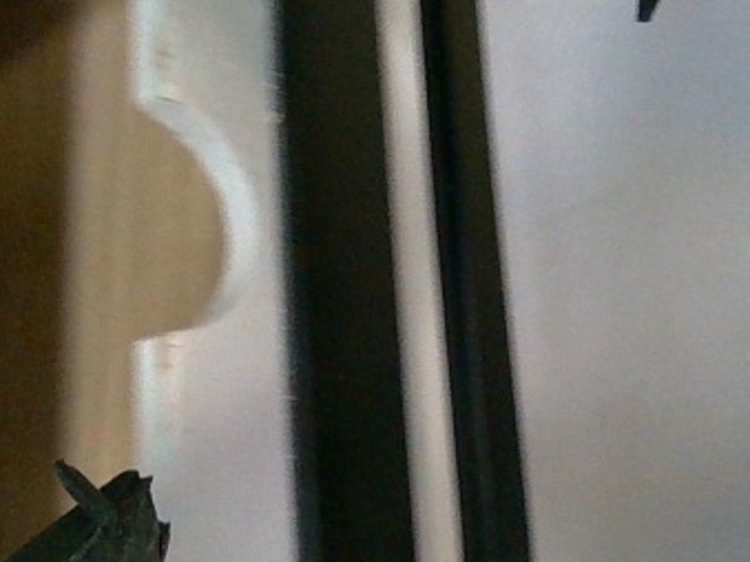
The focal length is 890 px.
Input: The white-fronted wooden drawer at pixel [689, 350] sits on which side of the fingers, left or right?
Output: Right
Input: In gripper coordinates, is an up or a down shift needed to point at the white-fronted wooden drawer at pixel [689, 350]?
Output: Down
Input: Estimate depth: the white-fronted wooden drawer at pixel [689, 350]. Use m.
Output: 0.310 m
